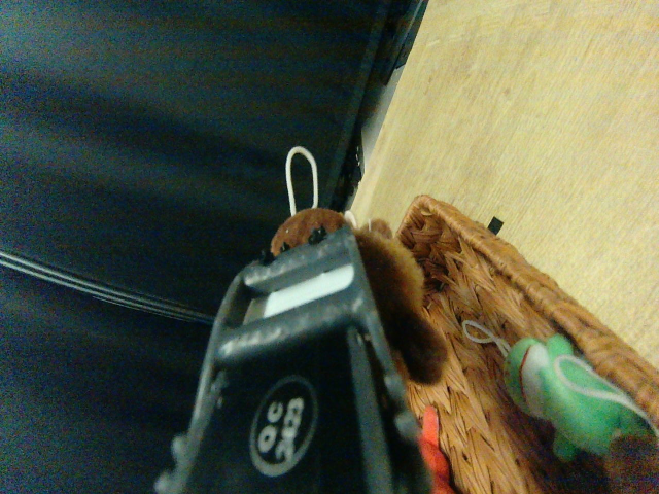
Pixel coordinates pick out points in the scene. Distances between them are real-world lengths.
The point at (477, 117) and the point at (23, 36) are 29 inches apart.
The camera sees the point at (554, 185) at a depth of 9 inches.
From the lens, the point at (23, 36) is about 19 inches away.
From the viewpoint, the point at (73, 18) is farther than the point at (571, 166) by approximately 11 inches.
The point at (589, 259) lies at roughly 7 inches from the camera.
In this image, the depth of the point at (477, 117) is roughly 13 inches.
